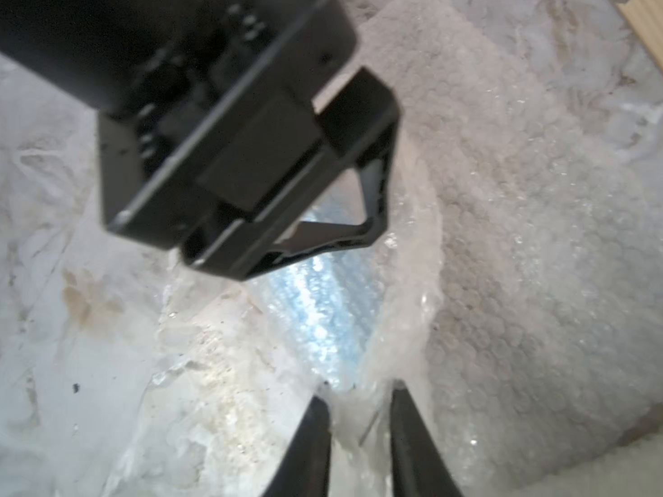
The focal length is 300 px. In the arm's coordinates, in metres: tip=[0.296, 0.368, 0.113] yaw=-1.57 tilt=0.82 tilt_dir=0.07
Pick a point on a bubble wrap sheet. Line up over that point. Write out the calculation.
Bubble wrap sheet: pixel (591, 300)
Going straight down, the gripper lands at: (375, 373)
Offset right in the picture ≈ 0.132 m
Offset up in the picture ≈ 0.039 m
Picture right, in the arm's axes = (cos(yaw), sin(yaw)) = (cos(-1.57), sin(-1.57)) = (0.001, -1.000)
Picture up, in the arm's axes = (-sin(yaw), cos(yaw)) = (1.000, 0.001)
Move = offset right × picture right + offset up × picture up = 0.132 × (0.001, -1.000) + 0.039 × (1.000, 0.001) = (0.039, -0.132) m
Goal = tip + move = (0.296, 0.368) + (0.039, -0.132) = (0.335, 0.236) m
Distance to move = √(0.039² + (-0.132)²) = 0.138 m
Lined up already (within 0.02 m)? 0.138 ≥ 0.02, so no
